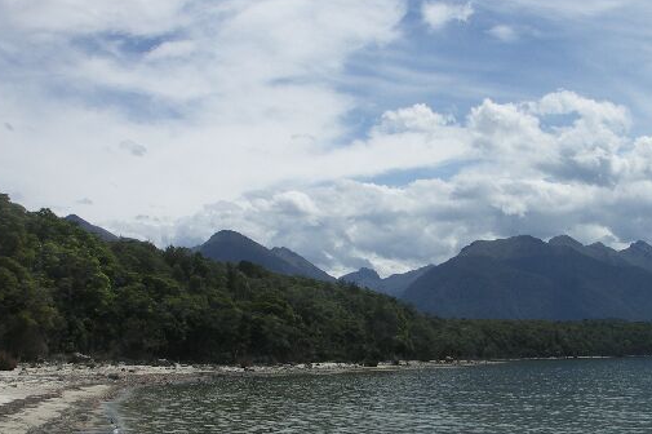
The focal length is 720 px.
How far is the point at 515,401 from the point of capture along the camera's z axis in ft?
229

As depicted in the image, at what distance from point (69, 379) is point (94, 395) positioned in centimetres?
1599

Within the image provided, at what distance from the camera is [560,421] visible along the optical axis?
163 feet

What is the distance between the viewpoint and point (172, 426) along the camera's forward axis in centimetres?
4369

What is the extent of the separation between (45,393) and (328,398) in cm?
2670

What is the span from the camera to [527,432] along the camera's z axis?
143ft

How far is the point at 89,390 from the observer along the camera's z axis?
2603 inches

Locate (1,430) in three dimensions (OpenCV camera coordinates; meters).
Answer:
(-14.32, 9.59, 33.34)

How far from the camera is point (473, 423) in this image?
4929cm

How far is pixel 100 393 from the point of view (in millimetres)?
64563

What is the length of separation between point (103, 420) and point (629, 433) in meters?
32.1

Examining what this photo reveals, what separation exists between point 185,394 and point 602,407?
39671 millimetres

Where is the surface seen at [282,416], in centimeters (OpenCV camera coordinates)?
(-310, 1453, 5225)

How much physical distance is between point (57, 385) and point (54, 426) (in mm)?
29328

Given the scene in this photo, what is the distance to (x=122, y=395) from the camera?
215ft

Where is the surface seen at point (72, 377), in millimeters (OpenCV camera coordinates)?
(-26145, 16906, 77537)

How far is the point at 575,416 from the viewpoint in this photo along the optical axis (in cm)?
5333
